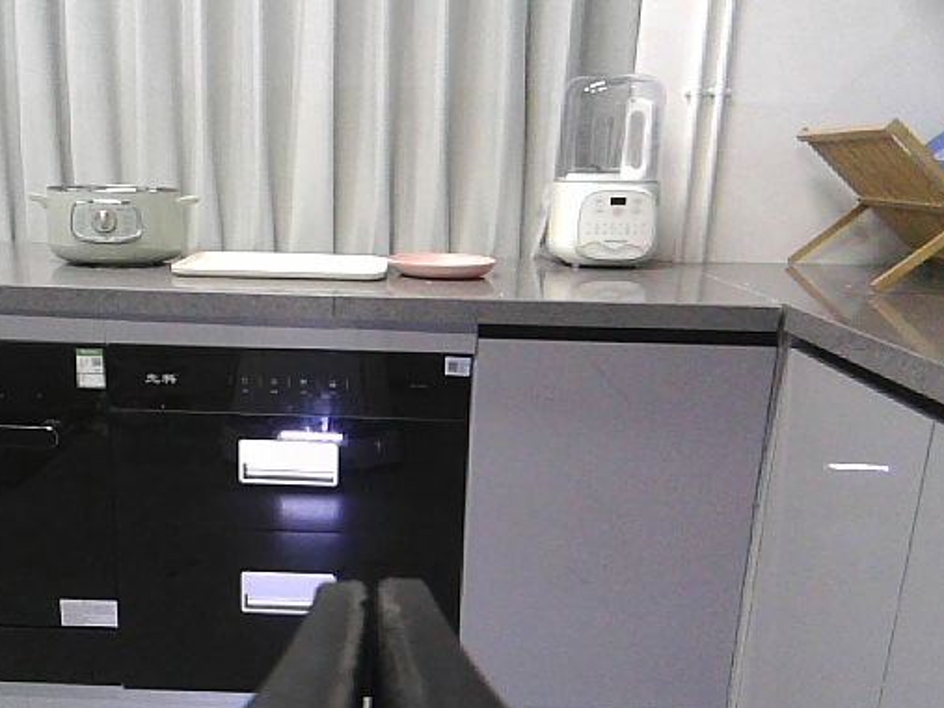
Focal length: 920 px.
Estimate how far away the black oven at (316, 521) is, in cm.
155.8
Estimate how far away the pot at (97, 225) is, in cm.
161.7
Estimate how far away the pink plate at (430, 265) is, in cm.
162.6
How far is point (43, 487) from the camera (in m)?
1.56
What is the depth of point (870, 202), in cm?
182.1
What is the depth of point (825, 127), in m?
1.93
